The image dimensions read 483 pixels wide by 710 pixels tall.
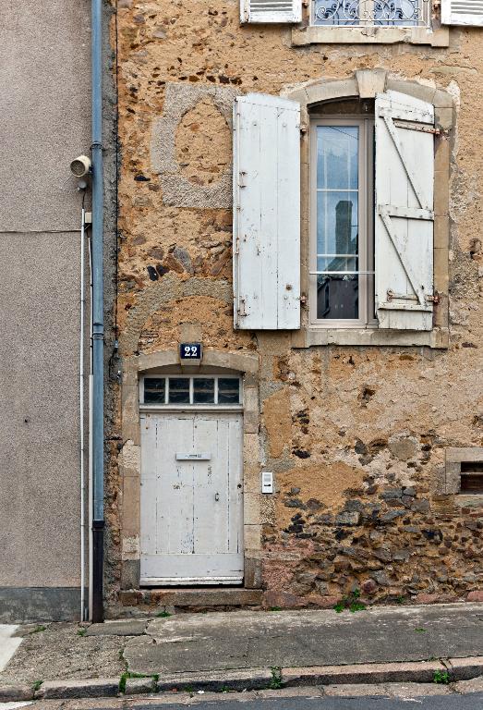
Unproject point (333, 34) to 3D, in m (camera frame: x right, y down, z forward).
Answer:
(0.84, -2.92, 8.59)

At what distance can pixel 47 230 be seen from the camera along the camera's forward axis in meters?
8.59

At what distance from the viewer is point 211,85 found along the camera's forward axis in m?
8.60

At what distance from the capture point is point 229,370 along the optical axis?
340 inches

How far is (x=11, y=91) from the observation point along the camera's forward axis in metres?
8.61

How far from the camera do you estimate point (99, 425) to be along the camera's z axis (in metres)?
8.40

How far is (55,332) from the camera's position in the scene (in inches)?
336

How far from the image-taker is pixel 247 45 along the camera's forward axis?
28.2 feet

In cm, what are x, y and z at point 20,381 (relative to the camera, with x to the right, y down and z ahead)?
(-200, 24, 852)

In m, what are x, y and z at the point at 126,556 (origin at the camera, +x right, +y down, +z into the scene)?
(-1.04, 1.81, 8.43)

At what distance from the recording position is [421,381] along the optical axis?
8.62 m

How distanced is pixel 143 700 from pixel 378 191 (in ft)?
15.7

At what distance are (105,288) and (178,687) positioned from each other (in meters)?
3.63

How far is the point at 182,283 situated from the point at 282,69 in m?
2.16

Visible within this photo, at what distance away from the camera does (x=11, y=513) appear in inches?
332

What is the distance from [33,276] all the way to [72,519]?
7.28 ft

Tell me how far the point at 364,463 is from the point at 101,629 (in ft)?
8.96

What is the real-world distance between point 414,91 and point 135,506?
457cm
